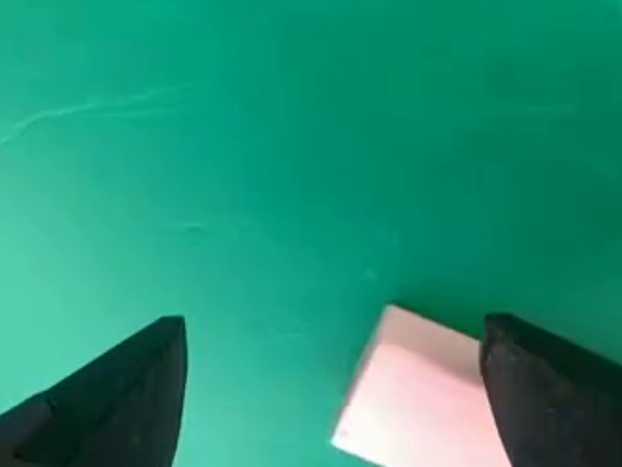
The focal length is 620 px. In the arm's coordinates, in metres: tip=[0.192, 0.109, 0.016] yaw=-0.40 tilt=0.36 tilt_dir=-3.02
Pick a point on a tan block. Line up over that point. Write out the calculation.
Tan block: at (437, 414)
Where the gripper would land: (357, 270)
Gap right in the image ≈ 0.020 m
Gap up in the image ≈ -0.020 m
Image right, in the arm's axes = (cos(yaw), sin(yaw)) = (cos(-0.40), sin(-0.40)) = (0.921, -0.389)
Image up, in the arm's axes = (-sin(yaw), cos(yaw)) = (0.389, 0.921)
Move = gap right × image right + gap up × image up = 0.020 × (0.921, -0.389) + (-0.020) × (0.389, 0.921) = (0.011, -0.026) m
Goal = tip + move = (0.192, 0.109) + (0.011, -0.026) = (0.203, 0.083) m
Distance to move = √(0.011² + (-0.026)²) = 0.028 m
Lined up to begin with (within 0.02 m)? 0.028 ≥ 0.02, so no
